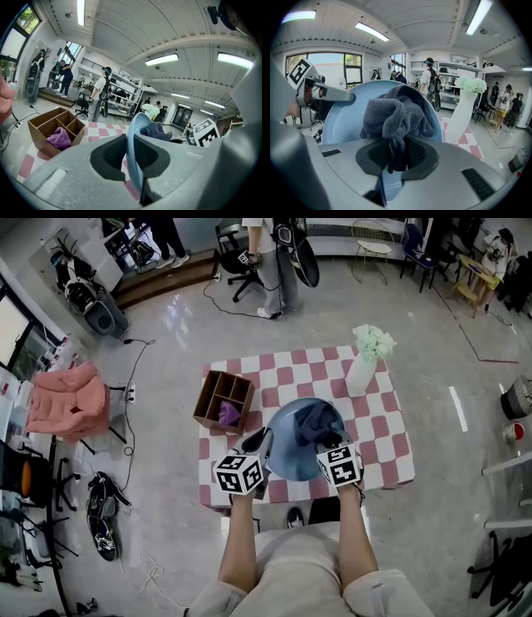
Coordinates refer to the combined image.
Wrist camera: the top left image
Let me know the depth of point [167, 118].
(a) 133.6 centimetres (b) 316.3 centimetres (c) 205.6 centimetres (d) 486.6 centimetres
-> (d) 486.6 centimetres
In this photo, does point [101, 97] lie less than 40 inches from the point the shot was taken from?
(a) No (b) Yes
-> (a) No
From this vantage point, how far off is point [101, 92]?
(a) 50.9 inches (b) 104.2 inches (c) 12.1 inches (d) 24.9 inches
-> (a) 50.9 inches
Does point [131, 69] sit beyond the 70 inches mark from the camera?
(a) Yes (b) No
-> (a) Yes
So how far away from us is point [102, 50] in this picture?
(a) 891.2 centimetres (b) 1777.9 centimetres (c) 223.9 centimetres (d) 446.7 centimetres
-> (c) 223.9 centimetres
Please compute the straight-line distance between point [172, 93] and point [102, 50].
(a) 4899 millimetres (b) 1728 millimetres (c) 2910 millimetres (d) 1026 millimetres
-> (a) 4899 millimetres
